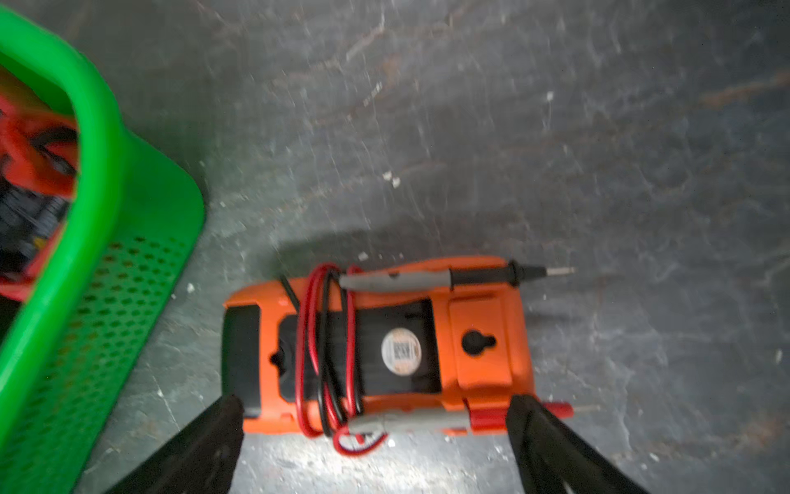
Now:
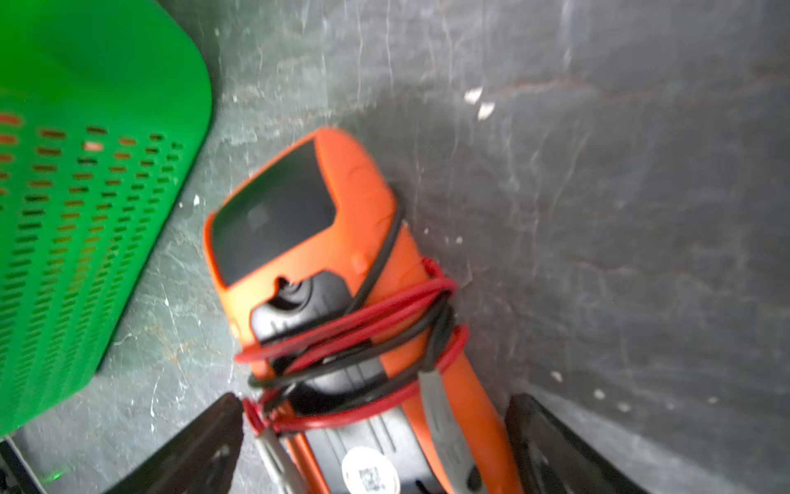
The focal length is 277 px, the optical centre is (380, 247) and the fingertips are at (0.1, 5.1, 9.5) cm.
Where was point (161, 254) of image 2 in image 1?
[152, 347]
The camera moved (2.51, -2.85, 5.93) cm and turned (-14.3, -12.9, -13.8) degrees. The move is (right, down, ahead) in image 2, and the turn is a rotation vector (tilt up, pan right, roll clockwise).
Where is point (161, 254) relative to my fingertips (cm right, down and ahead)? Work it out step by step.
In image 1: (152, 347)
Lens distortion: small
Corrected for the turn = (152, 347) rotated by (14.3, 12.9, 13.8) degrees = (240, 226)
Shift in x = 240 - 161 = 79 px
Pixels from centre = 240 - 380 = -140 px
Depth = (focal length · move right - pixels from centre · move ahead) / shift = (277 · 2.51 - (-140) · 5.93) / 79 = (695.27 - (-830.2)) / 79 = 1525.47 / 79 = 19.3 cm
Right of the camera = (x - centre x) · depth / focal length = (161 - 380) · 19.3 / 277 = -15.3 cm
Down from the camera = (y - centre y) · depth / focal length = (254 - 247) · 19.3 / 277 = 0.5 cm
Offset = (right, down, depth) - fingertips = (-15.3, 0.5, 19.3) - (0.1, 5.1, 9.5) = (-15.4, -4.6, 9.8) cm
Between the fingers? no
